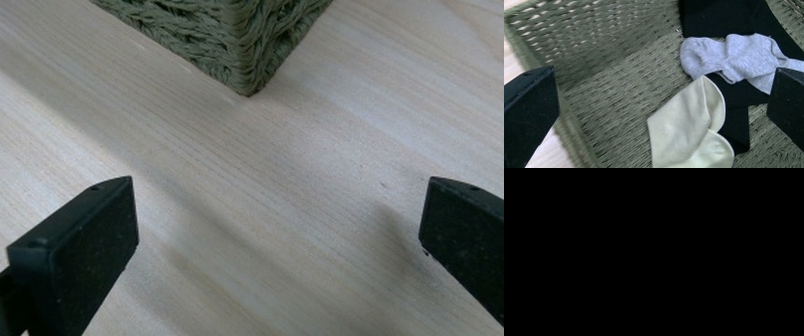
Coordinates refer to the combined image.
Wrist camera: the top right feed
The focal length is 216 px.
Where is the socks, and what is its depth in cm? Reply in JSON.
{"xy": [693, 137], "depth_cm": 23.6}
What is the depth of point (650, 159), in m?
0.252
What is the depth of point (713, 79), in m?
0.278
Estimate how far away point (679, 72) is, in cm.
29.6
